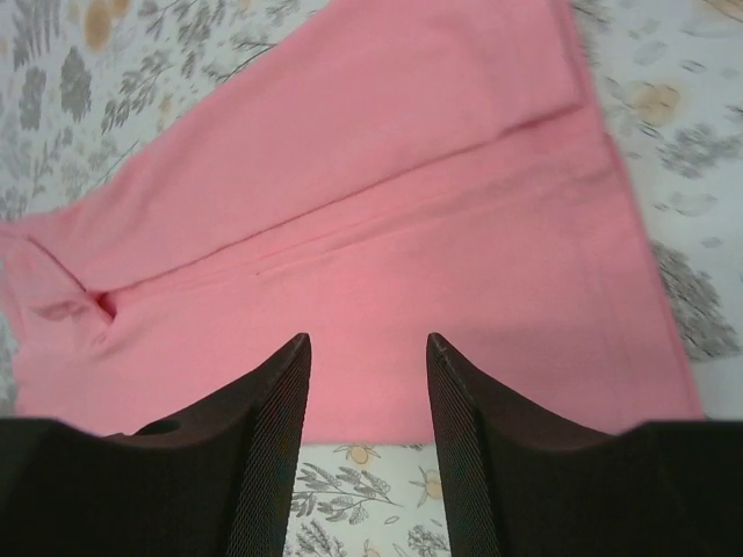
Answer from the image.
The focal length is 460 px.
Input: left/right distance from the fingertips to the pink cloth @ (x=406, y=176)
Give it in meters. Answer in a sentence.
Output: The left/right gap between the gripper fingers and the pink cloth @ (x=406, y=176) measures 0.018 meters right.
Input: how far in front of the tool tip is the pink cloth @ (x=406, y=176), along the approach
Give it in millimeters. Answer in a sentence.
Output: To be level with the pink cloth @ (x=406, y=176), the gripper must still advance 101 millimeters.
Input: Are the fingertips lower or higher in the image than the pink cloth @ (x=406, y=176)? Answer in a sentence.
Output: In the image, the fingertips appear lower than the pink cloth @ (x=406, y=176).
